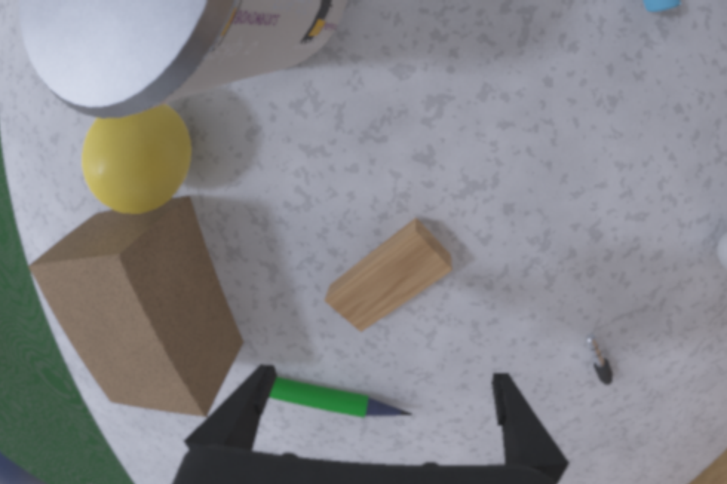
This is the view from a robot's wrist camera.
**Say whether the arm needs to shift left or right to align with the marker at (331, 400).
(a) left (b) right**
a

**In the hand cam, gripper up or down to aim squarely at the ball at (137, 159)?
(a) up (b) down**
a

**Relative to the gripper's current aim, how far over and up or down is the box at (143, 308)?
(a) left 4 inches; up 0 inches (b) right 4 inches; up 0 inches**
a

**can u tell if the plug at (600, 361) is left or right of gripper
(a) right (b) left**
a

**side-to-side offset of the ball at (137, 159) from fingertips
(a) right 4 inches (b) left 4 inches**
b

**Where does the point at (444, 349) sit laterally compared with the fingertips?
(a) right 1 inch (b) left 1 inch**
a

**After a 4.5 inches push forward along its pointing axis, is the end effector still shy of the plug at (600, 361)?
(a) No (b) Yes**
a

